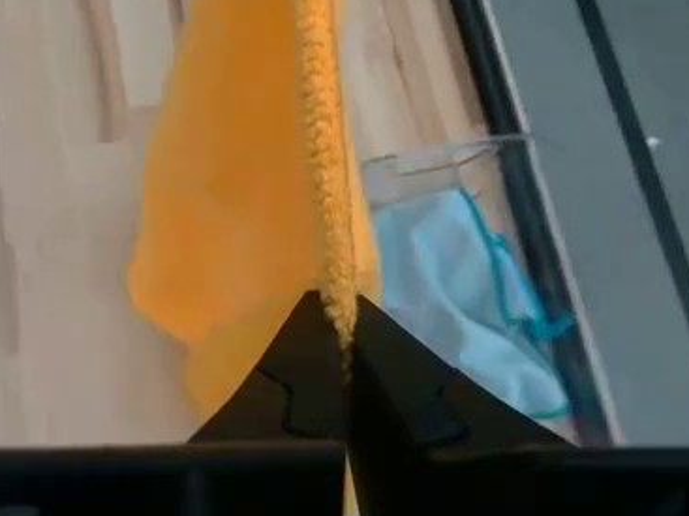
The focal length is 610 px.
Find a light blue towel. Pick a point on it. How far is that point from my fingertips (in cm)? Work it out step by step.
Where the fingertips would meet: pixel (348, 317), depth ≈ 10.9 cm
Light blue towel: pixel (459, 295), depth ≈ 42.4 cm
Ahead = object depth - fingertip depth = 42.4 - 10.9 = 31.5 cm
Right of the fingertips ≈ 10.8 cm
Down from the fingertips ≈ 3.9 cm
Total distance = √(ahead² + right² + down²) = √(31.5² + 10.8² + 3.9²) = 33.5 cm
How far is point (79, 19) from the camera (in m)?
0.462
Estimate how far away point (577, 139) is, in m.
1.570
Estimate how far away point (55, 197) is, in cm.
42.4
